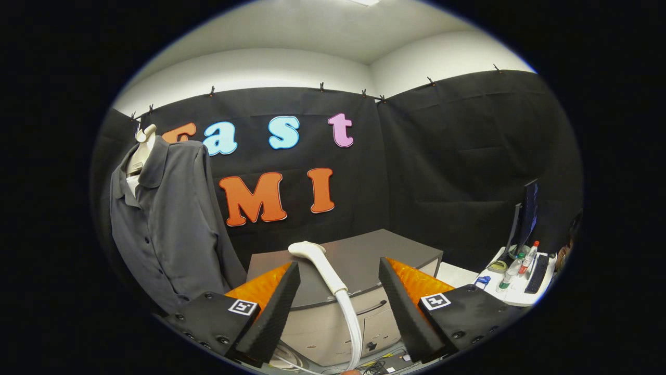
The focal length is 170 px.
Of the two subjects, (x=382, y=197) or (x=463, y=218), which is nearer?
(x=463, y=218)

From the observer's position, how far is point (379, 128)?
128.6cm

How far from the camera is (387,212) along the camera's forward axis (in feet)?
4.35

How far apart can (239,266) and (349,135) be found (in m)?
1.14

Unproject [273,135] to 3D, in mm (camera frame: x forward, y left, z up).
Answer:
(949, 396, 419)

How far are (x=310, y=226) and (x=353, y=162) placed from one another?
0.59 metres

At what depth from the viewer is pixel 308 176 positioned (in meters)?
1.07

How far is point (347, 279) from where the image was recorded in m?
0.35

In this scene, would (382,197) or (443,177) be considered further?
(382,197)

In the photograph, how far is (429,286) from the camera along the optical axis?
0.276ft

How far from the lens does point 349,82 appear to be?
1.42 meters

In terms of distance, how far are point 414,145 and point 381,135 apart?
0.33 metres

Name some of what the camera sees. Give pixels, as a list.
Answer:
- pale mannequin form (141, 151)
- white desk (515, 291)
- monitor (528, 213)
- dark grey button shirt (166, 224)

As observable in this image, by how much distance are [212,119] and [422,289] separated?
124.6 cm

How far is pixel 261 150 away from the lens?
3.035 feet

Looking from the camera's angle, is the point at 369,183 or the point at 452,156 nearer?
the point at 452,156

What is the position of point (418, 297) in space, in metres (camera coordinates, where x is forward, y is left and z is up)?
(0.075, -0.048, -0.070)

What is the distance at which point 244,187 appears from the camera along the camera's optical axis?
2.929 ft
